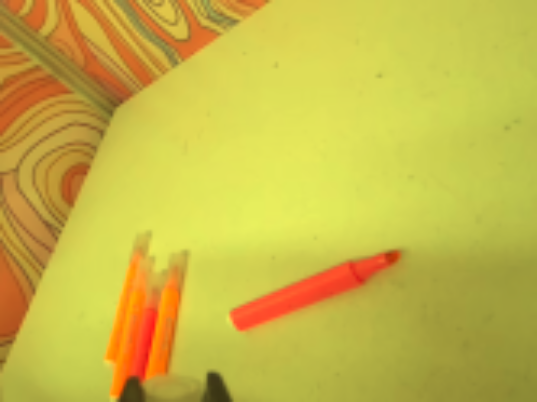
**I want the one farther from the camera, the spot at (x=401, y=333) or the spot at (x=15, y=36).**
That's the spot at (x=15, y=36).

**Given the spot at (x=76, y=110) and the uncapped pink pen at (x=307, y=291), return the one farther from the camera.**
The spot at (x=76, y=110).

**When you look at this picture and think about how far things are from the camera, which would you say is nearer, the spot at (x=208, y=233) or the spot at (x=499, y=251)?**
Closer: the spot at (x=499, y=251)

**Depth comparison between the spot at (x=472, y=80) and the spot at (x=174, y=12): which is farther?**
Farther: the spot at (x=174, y=12)

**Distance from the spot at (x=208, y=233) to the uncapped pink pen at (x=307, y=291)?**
13.9 centimetres or so.

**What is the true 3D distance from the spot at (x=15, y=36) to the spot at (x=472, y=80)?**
Roughly 74.7 centimetres in a straight line.

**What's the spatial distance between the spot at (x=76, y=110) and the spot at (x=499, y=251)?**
About 75.7 centimetres, straight-line.

